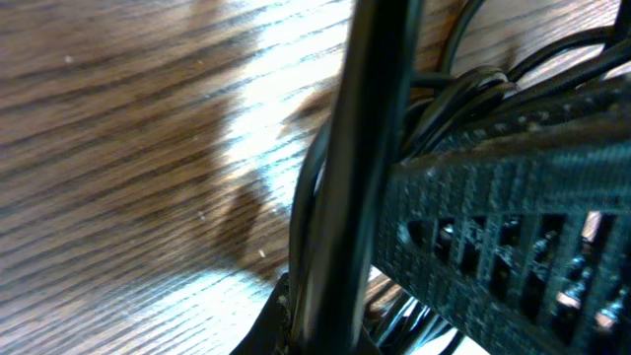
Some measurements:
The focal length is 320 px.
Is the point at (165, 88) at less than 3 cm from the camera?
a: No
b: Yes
a
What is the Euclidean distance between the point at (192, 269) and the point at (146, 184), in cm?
2.9 cm.
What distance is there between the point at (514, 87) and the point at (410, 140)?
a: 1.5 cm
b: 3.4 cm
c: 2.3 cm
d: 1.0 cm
b
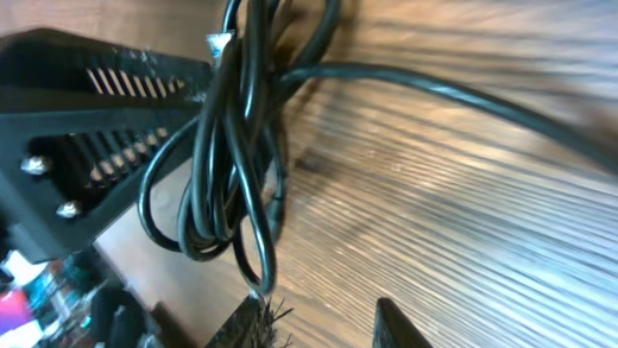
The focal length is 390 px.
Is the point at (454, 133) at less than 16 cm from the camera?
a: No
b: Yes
b
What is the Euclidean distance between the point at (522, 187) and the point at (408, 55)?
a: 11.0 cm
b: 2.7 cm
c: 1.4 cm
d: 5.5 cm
d
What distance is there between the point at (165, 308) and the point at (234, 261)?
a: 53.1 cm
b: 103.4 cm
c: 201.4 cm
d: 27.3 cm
d
